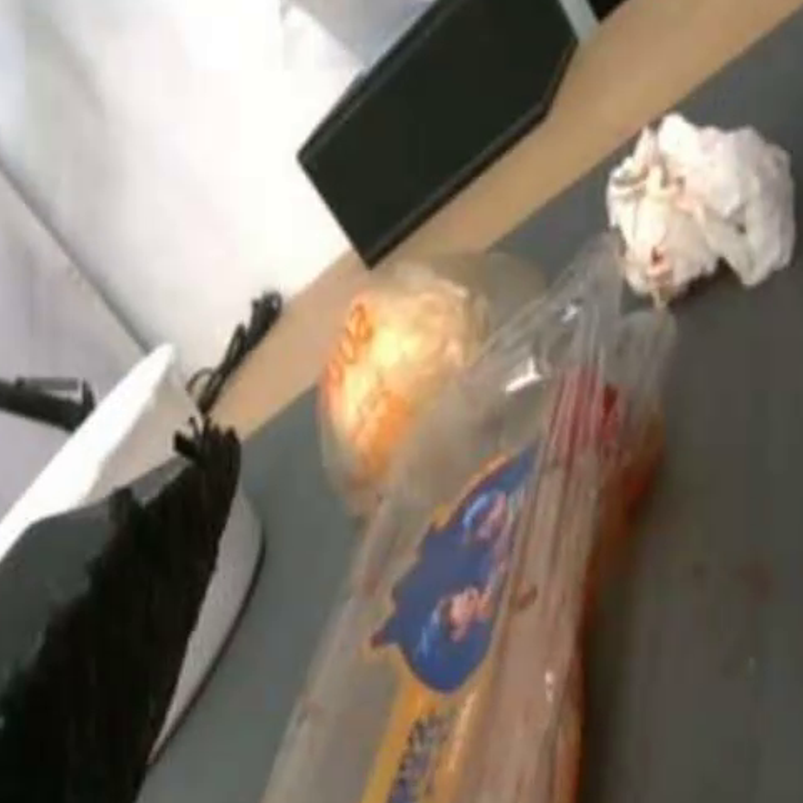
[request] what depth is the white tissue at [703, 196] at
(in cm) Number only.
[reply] 27.4
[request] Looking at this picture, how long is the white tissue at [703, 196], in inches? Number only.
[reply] 2.6
